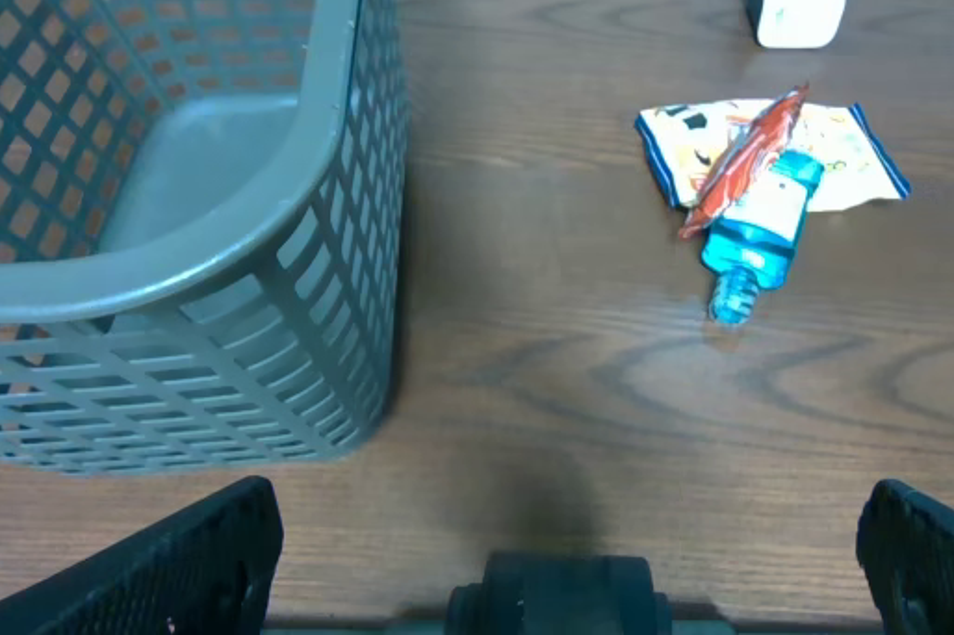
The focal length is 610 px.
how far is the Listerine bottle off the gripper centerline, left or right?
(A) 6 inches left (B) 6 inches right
(B)

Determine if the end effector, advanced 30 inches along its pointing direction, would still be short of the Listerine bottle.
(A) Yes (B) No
(B)

